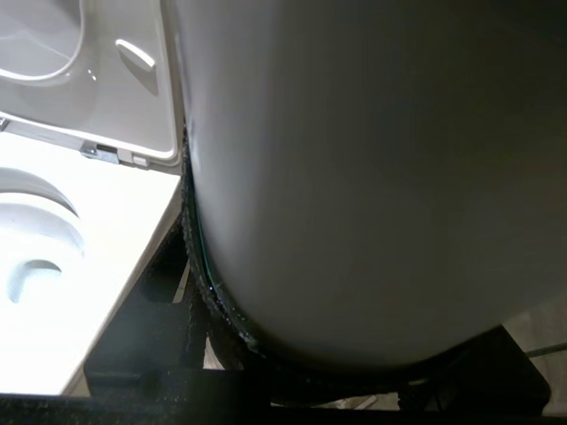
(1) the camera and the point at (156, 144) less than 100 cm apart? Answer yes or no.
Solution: Yes
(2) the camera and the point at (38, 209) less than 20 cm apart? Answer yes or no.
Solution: No
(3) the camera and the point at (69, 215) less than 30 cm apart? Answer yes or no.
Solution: No
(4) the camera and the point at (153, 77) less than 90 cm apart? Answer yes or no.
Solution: Yes
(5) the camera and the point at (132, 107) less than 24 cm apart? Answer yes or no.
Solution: No
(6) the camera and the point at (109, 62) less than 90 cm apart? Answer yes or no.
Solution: Yes
